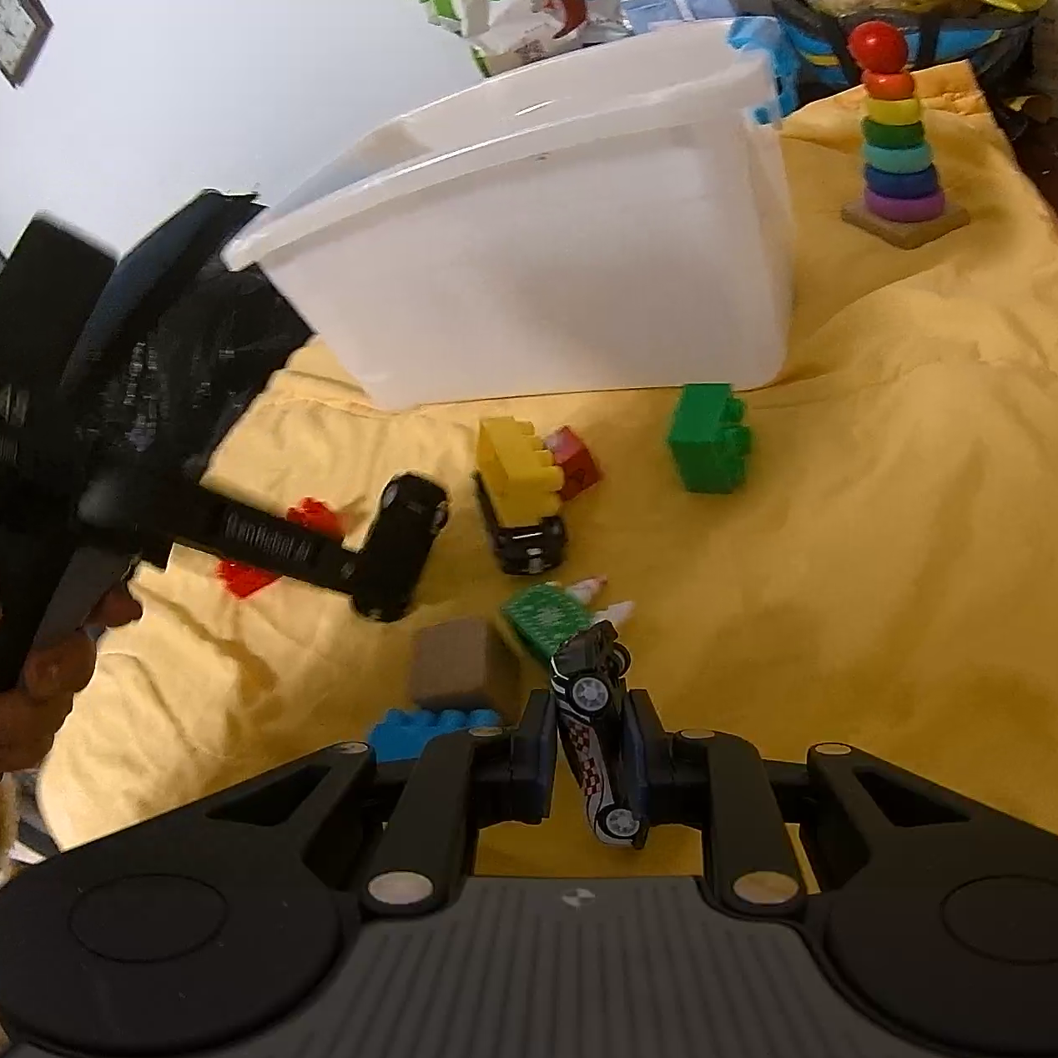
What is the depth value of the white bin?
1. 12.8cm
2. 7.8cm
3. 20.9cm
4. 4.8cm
3.
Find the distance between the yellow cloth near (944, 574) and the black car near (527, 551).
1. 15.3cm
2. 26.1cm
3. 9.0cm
1.
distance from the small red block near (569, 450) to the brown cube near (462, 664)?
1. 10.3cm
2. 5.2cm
1.
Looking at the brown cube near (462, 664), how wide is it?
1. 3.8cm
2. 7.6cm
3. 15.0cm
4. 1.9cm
1.
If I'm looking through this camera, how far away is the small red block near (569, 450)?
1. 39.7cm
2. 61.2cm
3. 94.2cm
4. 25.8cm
4.
